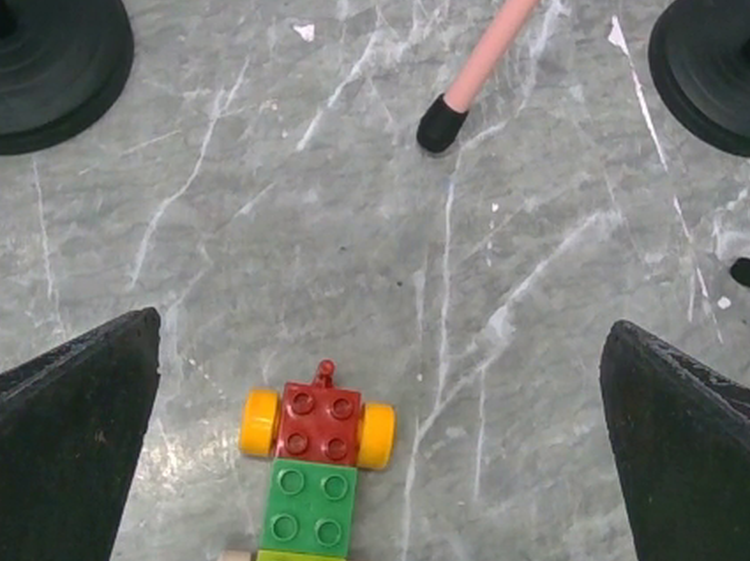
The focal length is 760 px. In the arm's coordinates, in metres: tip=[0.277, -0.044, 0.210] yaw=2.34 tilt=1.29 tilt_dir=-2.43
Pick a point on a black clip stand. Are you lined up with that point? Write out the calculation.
Black clip stand: at (2, 43)
Where the gripper would land if it went straight down: (321, 448)
Error right in the picture ≈ -0.157 m
Error up in the picture ≈ 0.178 m
Picture right, in the arm's axes = (cos(yaw), sin(yaw)) = (cos(2.34), sin(2.34)) = (-0.696, 0.718)
Picture up, in the arm's axes = (-sin(yaw), cos(yaw)) = (-0.718, -0.696)
Move = error right · picture right + error up · picture up = -0.157 · (-0.696, 0.718) + 0.178 · (-0.718, -0.696) = (-0.019, -0.237) m
Target = tip + move = (0.277, -0.044) + (-0.019, -0.237) = (0.258, -0.281) m
Distance to move = √((-0.019)² + (-0.237)²) = 0.238 m
Lined up (within 0.02 m)? 0.238 ≥ 0.02, so no
